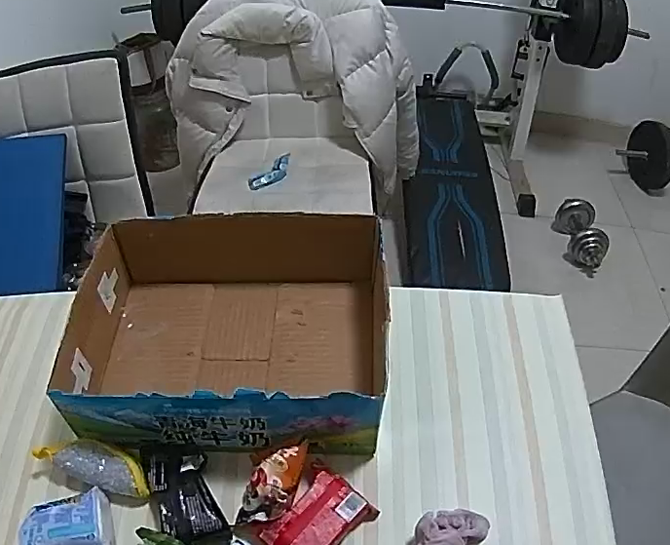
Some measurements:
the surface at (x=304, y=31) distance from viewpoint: 1.299 meters
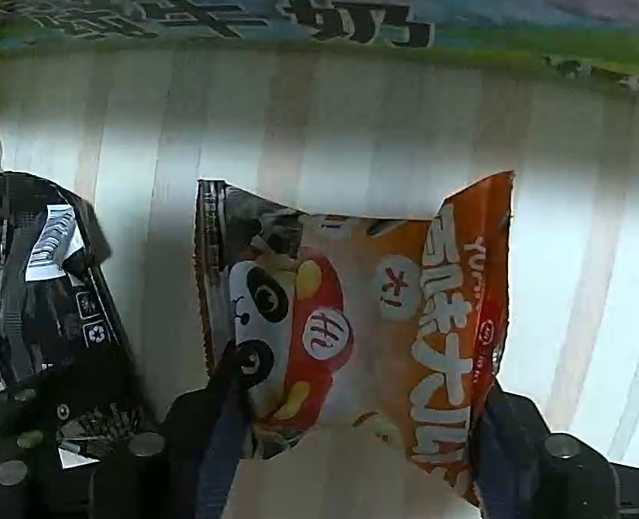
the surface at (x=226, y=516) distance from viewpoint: 0.152 meters
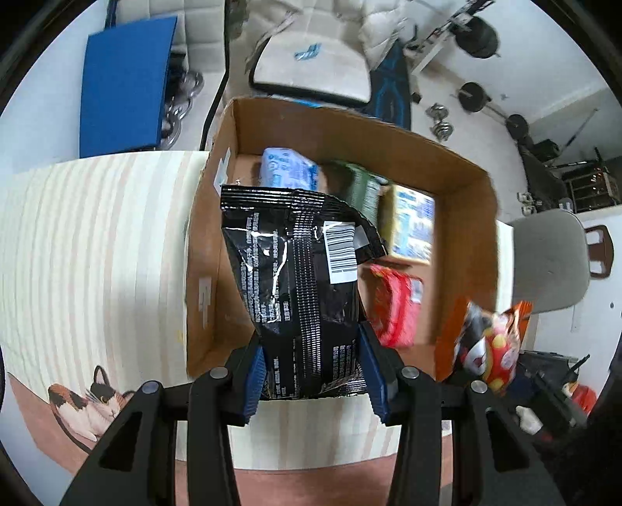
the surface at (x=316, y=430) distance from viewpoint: 0.269 meters
